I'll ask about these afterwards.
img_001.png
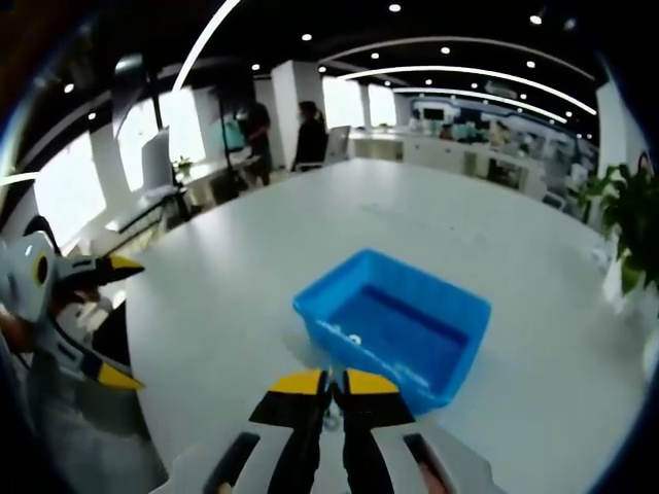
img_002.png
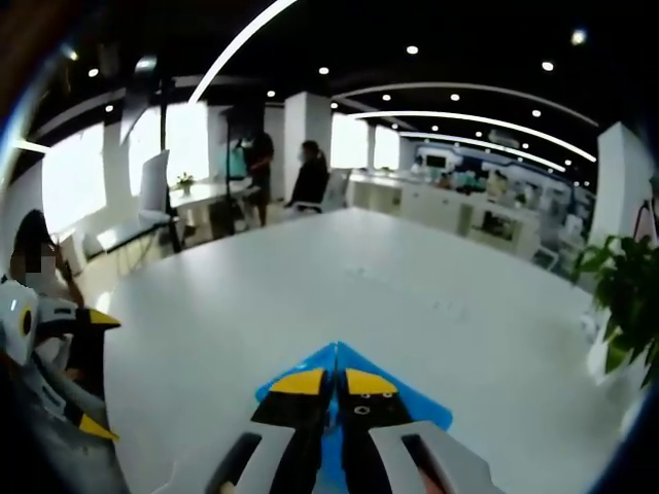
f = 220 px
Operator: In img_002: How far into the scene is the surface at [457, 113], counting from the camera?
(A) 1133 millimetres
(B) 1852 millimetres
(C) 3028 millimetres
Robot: C
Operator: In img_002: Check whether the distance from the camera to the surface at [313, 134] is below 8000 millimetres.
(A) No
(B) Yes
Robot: B
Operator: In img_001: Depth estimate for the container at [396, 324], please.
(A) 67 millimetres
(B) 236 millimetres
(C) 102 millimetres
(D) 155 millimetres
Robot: B
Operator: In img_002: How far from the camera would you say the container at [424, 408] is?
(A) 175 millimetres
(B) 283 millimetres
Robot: A
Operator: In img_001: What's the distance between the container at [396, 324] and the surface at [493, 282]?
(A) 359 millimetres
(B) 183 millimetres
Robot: B
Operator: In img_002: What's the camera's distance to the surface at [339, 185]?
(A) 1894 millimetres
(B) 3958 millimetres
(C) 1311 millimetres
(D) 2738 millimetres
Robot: A
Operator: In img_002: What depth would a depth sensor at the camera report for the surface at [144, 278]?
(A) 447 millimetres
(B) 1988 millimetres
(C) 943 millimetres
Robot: A
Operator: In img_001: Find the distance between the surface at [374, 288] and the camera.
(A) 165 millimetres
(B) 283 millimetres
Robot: B
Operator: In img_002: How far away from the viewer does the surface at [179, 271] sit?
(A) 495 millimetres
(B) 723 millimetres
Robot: A
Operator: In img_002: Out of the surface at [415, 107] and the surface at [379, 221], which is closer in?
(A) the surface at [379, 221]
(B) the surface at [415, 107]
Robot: A
